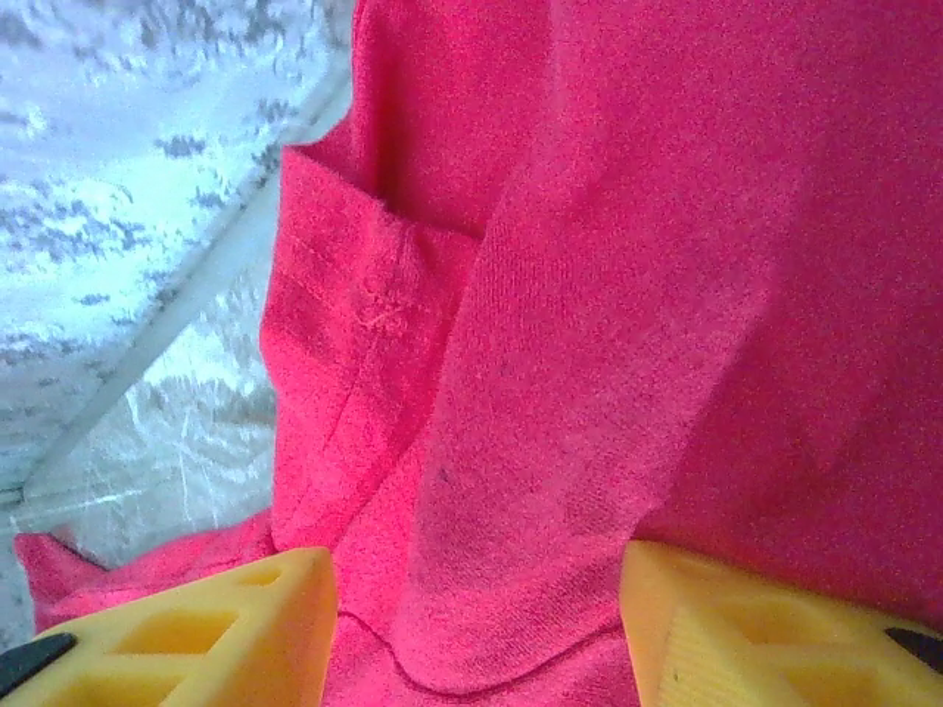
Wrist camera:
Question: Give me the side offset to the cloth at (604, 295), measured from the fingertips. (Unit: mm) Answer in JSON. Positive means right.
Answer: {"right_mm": 19}

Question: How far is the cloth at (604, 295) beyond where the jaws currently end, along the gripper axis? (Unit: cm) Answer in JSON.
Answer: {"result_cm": 1.4}

